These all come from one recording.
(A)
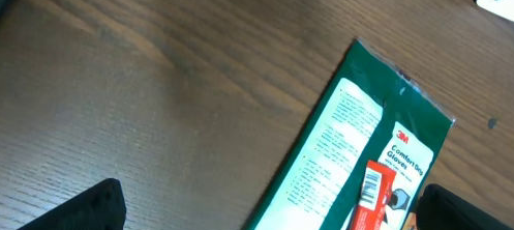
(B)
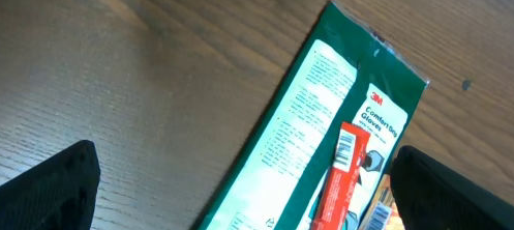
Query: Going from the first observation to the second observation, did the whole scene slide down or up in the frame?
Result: up
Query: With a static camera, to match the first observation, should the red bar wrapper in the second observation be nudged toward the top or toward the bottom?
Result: toward the bottom
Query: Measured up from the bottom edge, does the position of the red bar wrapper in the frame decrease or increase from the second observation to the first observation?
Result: decrease
